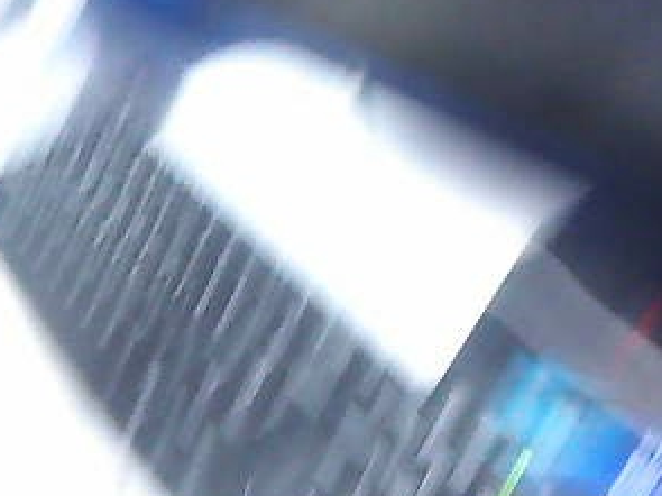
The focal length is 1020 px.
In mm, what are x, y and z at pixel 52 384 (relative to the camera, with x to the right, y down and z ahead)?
(-140, 69, 512)

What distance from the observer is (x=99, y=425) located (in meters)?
0.49

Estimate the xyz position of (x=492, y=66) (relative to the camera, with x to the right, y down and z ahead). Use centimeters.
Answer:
(6.9, -7.7, 43.3)

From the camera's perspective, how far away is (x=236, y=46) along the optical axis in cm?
75.9

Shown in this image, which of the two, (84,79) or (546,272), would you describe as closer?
(546,272)

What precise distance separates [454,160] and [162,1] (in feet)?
0.80

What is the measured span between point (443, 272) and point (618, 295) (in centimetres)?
9.5

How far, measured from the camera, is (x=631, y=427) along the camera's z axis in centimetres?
49.8

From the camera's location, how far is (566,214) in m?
0.61

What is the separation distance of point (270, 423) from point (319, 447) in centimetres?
2.6

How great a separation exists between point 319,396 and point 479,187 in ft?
0.71

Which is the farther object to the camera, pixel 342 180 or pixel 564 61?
pixel 342 180

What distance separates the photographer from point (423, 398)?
485 mm

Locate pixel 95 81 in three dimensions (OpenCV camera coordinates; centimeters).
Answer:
(-17.2, -12.1, 73.1)

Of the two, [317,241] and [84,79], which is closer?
[317,241]

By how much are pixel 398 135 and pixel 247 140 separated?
0.10m

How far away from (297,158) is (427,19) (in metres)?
0.25

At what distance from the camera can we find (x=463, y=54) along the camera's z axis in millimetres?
439

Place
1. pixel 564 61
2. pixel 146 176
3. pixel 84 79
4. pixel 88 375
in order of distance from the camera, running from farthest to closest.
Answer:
pixel 84 79, pixel 146 176, pixel 88 375, pixel 564 61

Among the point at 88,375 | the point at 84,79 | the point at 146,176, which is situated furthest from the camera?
the point at 84,79

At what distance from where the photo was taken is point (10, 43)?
0.65 m

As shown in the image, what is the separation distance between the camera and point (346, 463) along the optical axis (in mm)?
464

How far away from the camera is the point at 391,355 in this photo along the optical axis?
50.4 centimetres
